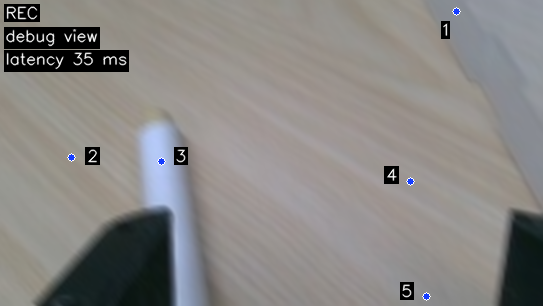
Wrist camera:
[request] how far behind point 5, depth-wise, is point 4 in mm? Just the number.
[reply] 25
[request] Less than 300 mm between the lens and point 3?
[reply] yes
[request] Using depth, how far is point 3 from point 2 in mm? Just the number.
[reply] 34
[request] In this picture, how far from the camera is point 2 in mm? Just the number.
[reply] 173
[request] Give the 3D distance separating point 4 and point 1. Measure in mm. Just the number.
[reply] 88
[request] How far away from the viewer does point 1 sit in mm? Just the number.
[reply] 219
